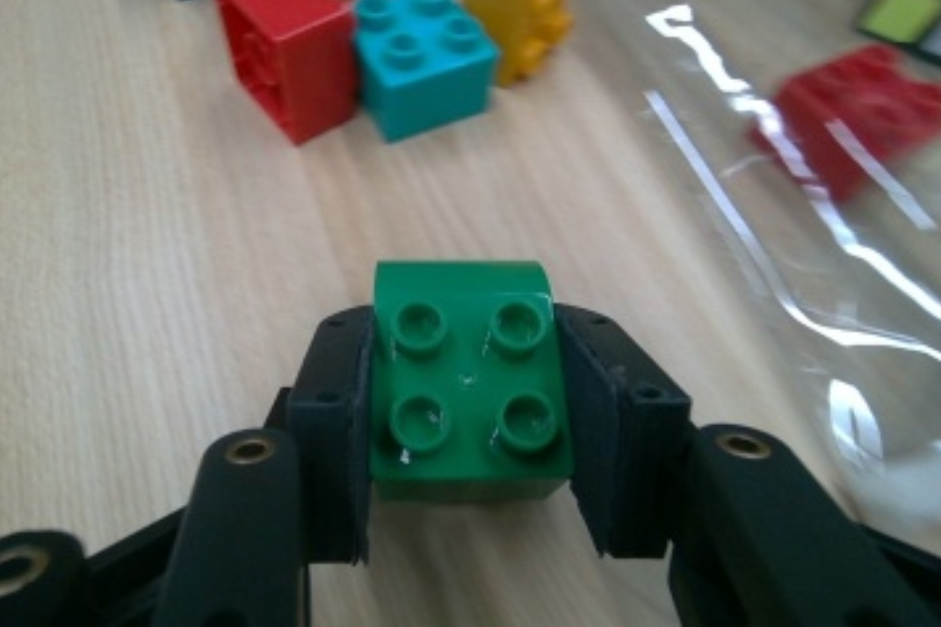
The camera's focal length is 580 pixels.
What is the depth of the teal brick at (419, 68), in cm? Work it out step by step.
Real size ≈ 3.4 cm
Endpoints: (362, 68), (494, 68)
Size in the image = 494 − 362 = 132 px
Distance from the camera = focal length × real size ÷ size in the image = 580 × 3.4 ÷ 132 = 14.9 cm
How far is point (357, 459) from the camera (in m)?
0.072
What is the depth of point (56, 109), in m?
0.154
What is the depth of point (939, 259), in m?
0.144
